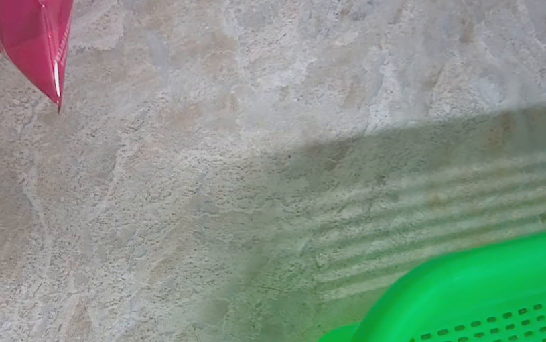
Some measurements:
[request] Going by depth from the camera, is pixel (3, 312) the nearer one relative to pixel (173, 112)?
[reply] Yes.
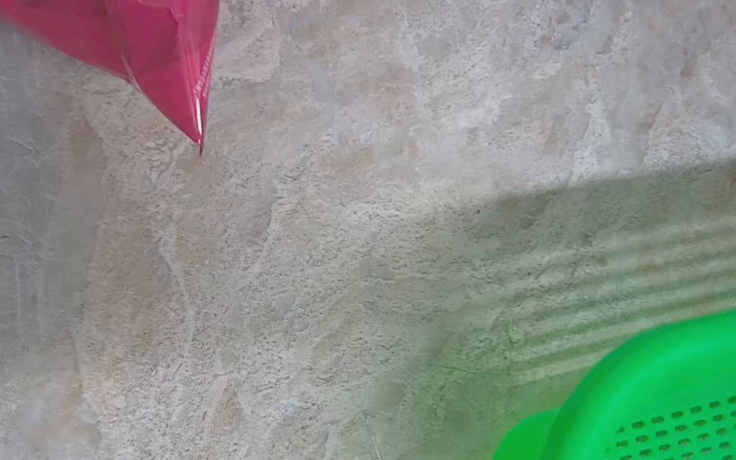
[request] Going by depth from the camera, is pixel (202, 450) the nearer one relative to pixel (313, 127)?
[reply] Yes.
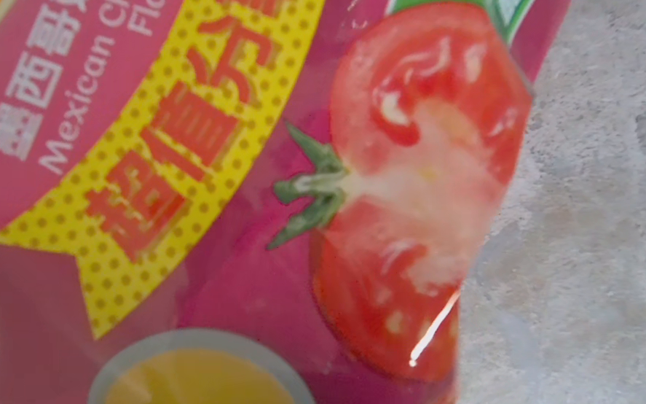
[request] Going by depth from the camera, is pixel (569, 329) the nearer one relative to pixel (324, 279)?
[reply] No.
